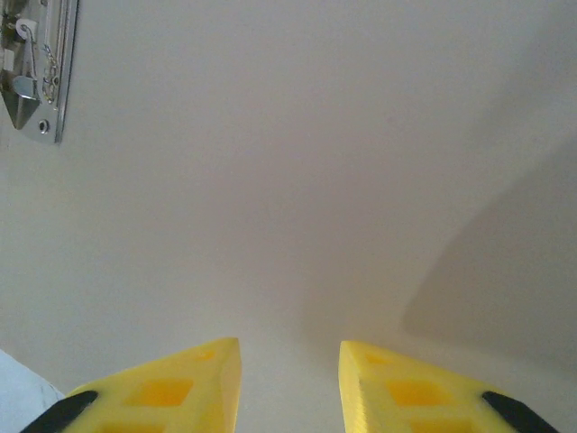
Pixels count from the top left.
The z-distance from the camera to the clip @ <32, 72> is 6 in.
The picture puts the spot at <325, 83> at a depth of 4 in.
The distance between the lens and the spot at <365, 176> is 4 in.
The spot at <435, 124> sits 3 in from the camera.
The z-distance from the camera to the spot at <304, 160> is 4 in.
